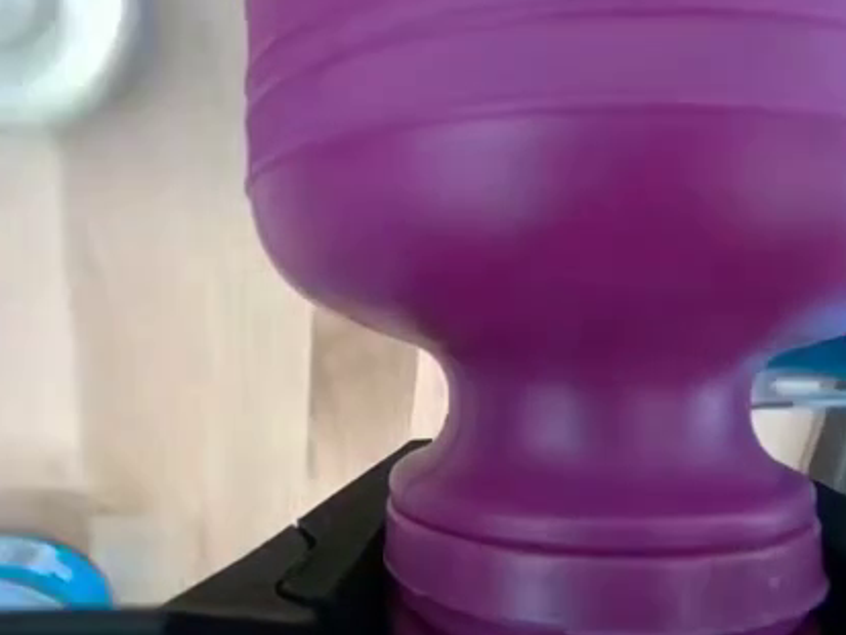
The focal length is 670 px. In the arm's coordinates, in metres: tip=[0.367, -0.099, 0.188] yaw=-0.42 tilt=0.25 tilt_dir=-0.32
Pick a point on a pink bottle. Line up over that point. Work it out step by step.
Pink bottle: at (617, 185)
Spot straight below the gripper: (575, 463)
Offset right in the image: about -0.012 m (measured parallel to the ground, though from here the point appears right of the landing spot)
Offset up in the image: about 0.048 m
Image right, in the arm's axes = (cos(yaw), sin(yaw)) = (cos(-0.42), sin(-0.42)) = (0.913, -0.408)
Image up, in the arm's axes = (-sin(yaw), cos(yaw)) = (0.408, 0.913)
Move = offset right * image right + offset up * image up = -0.012 * (0.913, -0.408) + 0.048 * (0.408, 0.913) = (0.009, 0.049) m
Target = tip + move = (0.367, -0.099) + (0.009, 0.049) = (0.376, -0.050) m
Length of the move = sqrt(0.009^2 + 0.049^2) = 0.050 m
Already lined up (within 0.02 m)? 0.050 >= 0.02, so no
